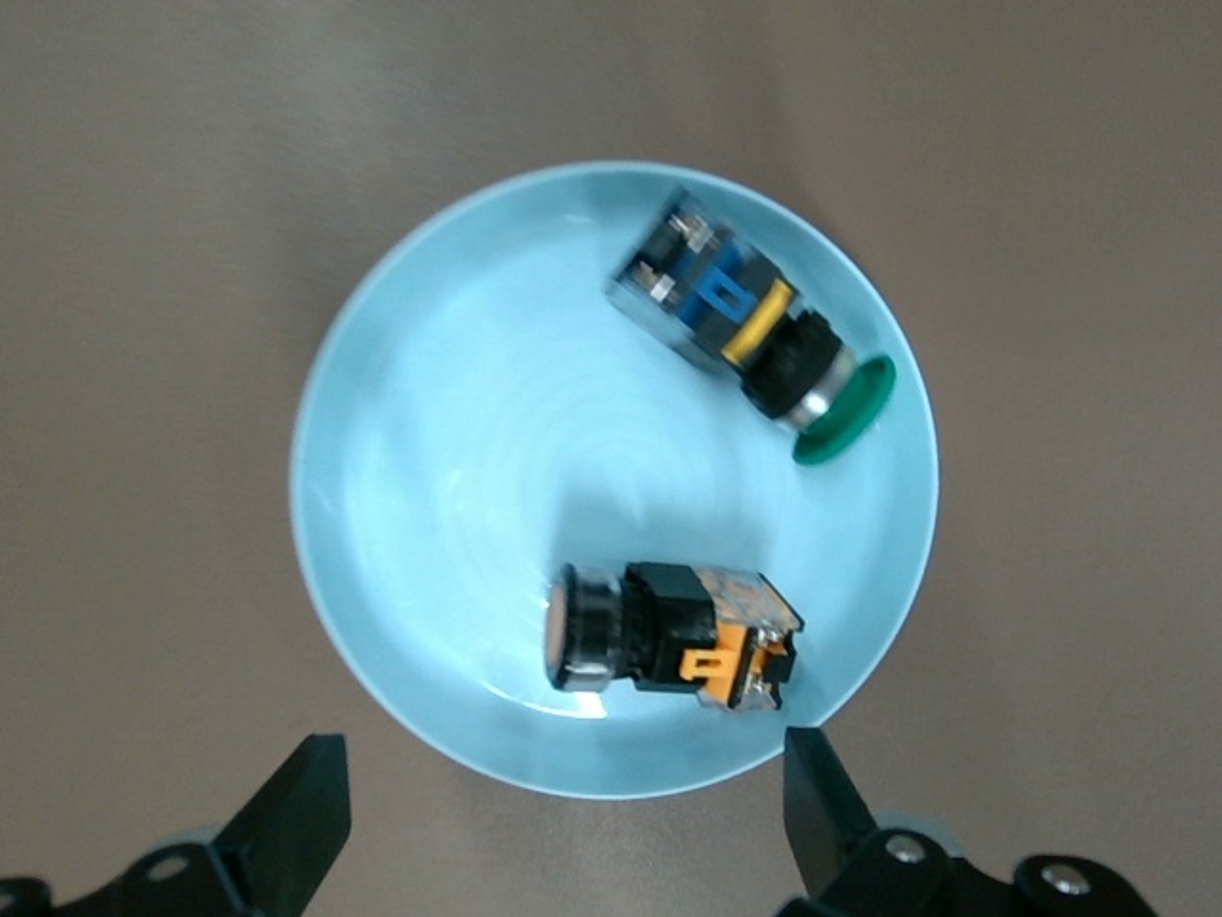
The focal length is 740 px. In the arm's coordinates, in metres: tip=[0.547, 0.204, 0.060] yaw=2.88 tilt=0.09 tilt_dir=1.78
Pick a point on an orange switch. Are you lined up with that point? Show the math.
Orange switch: at (659, 627)
Spot straight below the gripper: (572, 681)
Offset right in the image: about 0.024 m
Offset up in the image: about 0.013 m
Image right, in the arm's axes = (cos(yaw), sin(yaw)) = (cos(2.88), sin(2.88)) = (-0.966, 0.259)
Image up, in the arm's axes = (-sin(yaw), cos(yaw)) = (-0.259, -0.966)
Move = offset right * image right + offset up * image up = 0.024 * (-0.966, 0.259) + 0.013 * (-0.259, -0.966) = (-0.027, -0.006) m
Goal = tip + move = (0.547, 0.204) + (-0.027, -0.006) = (0.520, 0.198) m
Length of the move = sqrt((-0.027)^2 + (-0.006)^2) = 0.028 m
Lined up (within 0.02 m)? 0.028 >= 0.02, so no
